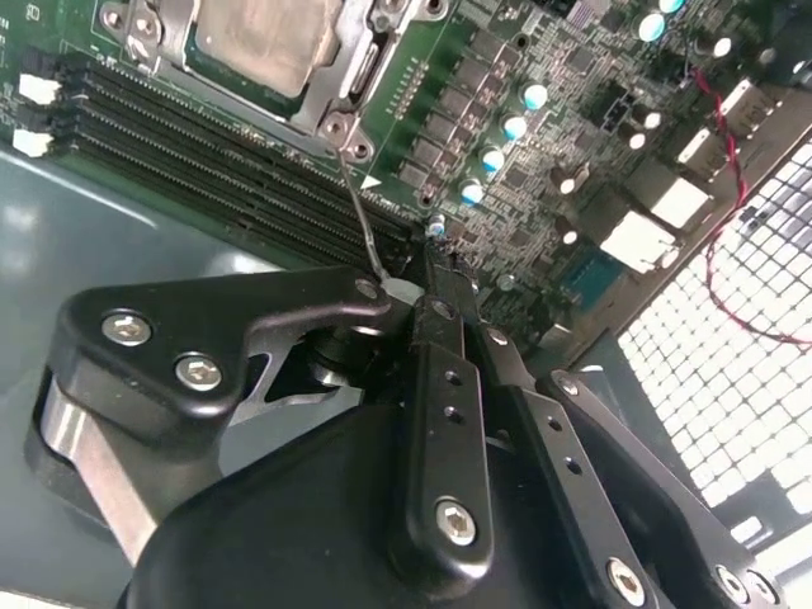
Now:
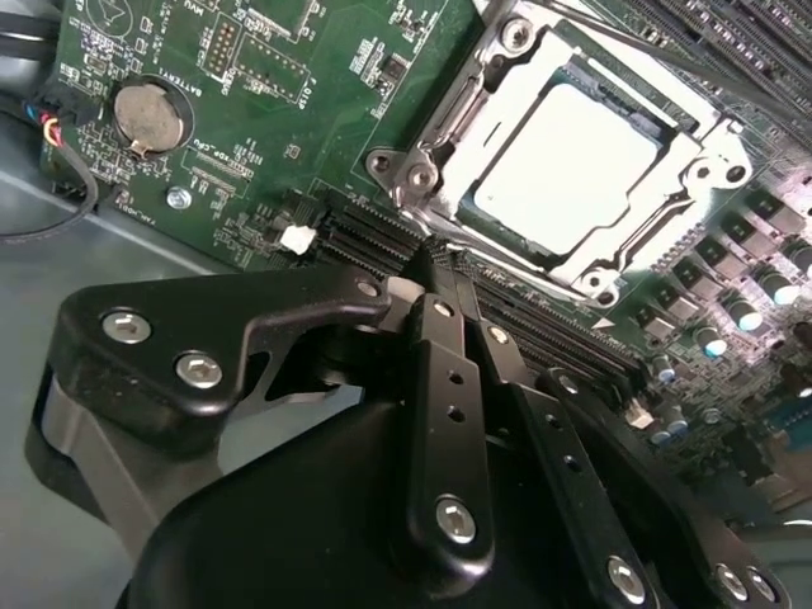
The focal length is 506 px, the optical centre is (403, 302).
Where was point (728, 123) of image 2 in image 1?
out of view
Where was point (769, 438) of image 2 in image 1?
[570, 305]
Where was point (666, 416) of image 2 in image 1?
hidden
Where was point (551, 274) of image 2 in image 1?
[294, 123]
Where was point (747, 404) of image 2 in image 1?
[537, 267]
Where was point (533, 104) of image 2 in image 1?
out of view
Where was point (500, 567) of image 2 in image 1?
on the gripper
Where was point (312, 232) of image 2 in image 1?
[55, 85]
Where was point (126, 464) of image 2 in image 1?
on the gripper
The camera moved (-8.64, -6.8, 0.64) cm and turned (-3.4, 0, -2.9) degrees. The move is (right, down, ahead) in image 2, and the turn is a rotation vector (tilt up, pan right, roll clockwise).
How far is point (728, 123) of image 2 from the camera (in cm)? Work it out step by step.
Match in image 1: out of view, so can't triangulate
Depth by eye ≈ 14.2 cm
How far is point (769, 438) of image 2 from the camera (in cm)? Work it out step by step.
Match in image 1: (570, 305)
Lens distortion: small
Without the rotation = (570, 305) rotated by (3.4, 0, 2.9) degrees = (571, 283)
Parallax in x = 571 − 769 = -198 px
Pixels from centre = 571 − 403 = 168 px
Depth = (focal length × move right − pixels from centre × move ahead) ÷ parallax = (506 × (-8.64) − 168 × 0.64) ÷ (-198) = (-4371.84 − 107.52) ÷ (-198) = -4479.36 ÷ (-198) = 22.6 cm
